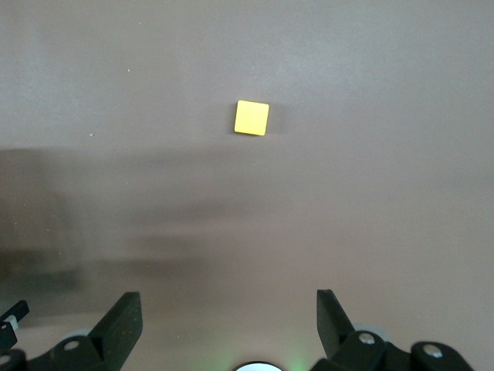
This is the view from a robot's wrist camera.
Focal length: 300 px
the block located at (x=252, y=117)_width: 5.2 cm
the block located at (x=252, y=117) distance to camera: 49.1 cm
